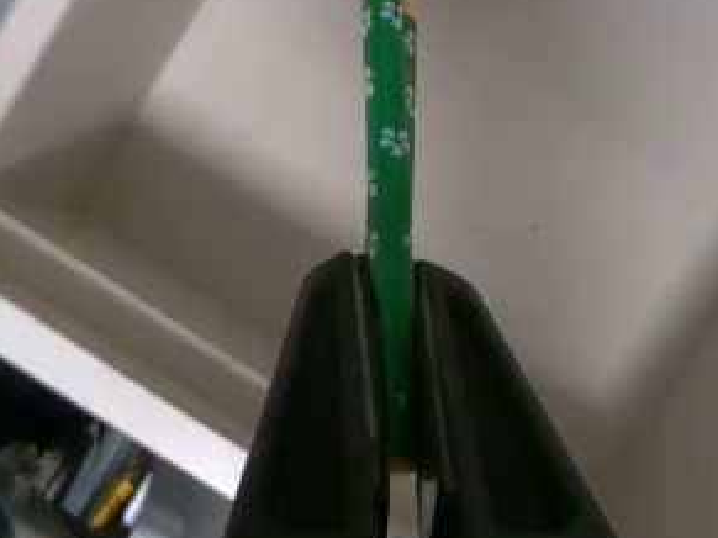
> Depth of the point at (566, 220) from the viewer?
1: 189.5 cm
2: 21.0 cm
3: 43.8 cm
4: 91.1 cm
3
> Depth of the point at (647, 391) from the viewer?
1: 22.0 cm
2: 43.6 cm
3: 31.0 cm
2
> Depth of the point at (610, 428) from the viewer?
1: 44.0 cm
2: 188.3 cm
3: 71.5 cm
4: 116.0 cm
1
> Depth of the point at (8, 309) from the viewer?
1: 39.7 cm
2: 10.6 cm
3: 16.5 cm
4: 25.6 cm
4
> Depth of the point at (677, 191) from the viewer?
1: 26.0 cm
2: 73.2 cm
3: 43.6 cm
3
